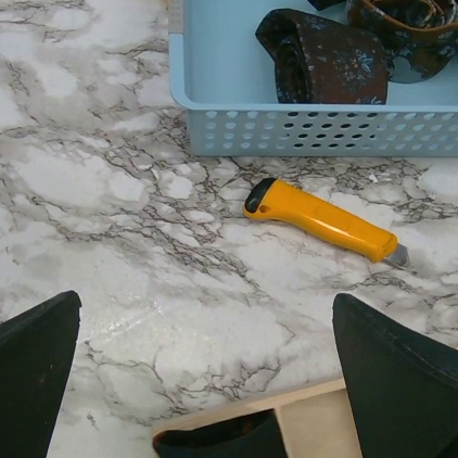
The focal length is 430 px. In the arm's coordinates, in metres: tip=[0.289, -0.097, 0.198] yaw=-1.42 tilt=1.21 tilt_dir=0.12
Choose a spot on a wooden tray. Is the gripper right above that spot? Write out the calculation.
Wooden tray: pixel (314, 412)
Spot straight below the gripper: (197, 354)
Error right in the picture ≈ 0.087 m
Error up in the picture ≈ -0.042 m
Picture right, in the arm's axes = (cos(yaw), sin(yaw)) = (cos(-1.42), sin(-1.42)) = (0.150, -0.989)
Picture up, in the arm's axes = (-sin(yaw), cos(yaw)) = (0.989, 0.150)
Move = error right × picture right + error up × picture up = 0.087 × (0.150, -0.989) + (-0.042) × (0.989, 0.150) = (-0.028, -0.092) m
Goal = tip + move = (0.289, -0.097) + (-0.028, -0.092) = (0.261, -0.189) m
Distance to move = √((-0.028)² + (-0.092)²) = 0.096 m
Lined up (within 0.02 m)? 0.096 ≥ 0.02, so no
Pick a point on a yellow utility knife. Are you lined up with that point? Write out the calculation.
Yellow utility knife: pixel (272, 200)
Spot straight below the gripper: (197, 354)
Error right in the picture ≈ 0.057 m
Error up in the picture ≈ 0.119 m
Picture right, in the arm's axes = (cos(yaw), sin(yaw)) = (cos(-1.42), sin(-1.42)) = (0.150, -0.989)
Picture up, in the arm's axes = (-sin(yaw), cos(yaw)) = (0.989, 0.150)
Move = error right × picture right + error up × picture up = 0.057 × (0.150, -0.989) + 0.119 × (0.989, 0.150) = (0.126, -0.039) m
Goal = tip + move = (0.289, -0.097) + (0.126, -0.039) = (0.415, -0.136) m
Distance to move = √(0.126² + (-0.039)²) = 0.132 m
Lined up (within 0.02 m)? 0.132 ≥ 0.02, so no
